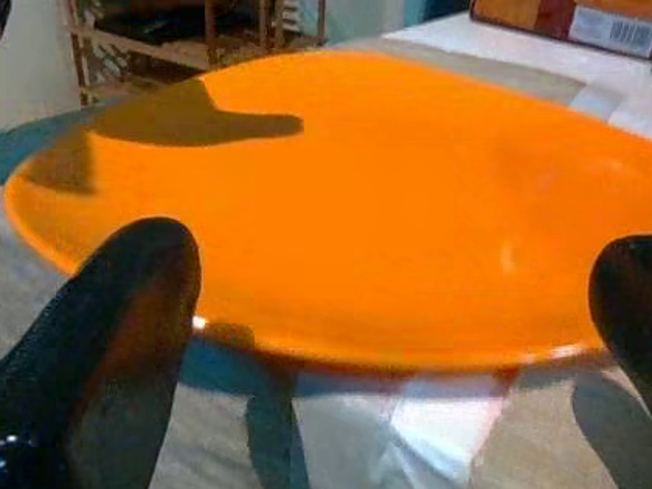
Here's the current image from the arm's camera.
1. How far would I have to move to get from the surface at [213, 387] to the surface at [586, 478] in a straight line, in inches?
Approximately 3.5 in.
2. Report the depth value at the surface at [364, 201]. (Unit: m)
Approximately 0.216 m.
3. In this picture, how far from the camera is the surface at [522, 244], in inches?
Approximately 7.5 in.
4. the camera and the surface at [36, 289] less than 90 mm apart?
Nope.
